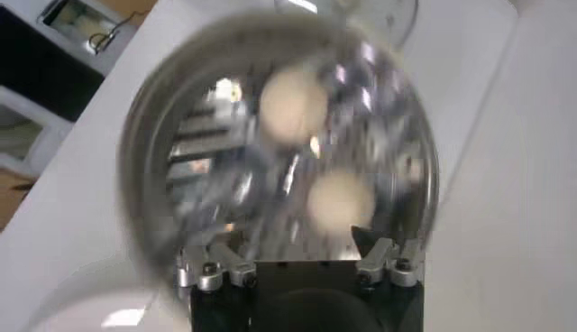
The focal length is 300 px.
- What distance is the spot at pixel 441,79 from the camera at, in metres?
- I'd say 0.572 metres.
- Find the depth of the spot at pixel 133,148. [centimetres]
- Close to 25.0 centimetres.
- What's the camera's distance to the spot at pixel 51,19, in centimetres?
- The depth is 91.4 centimetres.
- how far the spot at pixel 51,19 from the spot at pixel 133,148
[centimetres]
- I'd say 100.8 centimetres.
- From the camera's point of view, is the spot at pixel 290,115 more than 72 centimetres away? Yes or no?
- no
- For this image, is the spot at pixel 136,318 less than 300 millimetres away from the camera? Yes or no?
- no
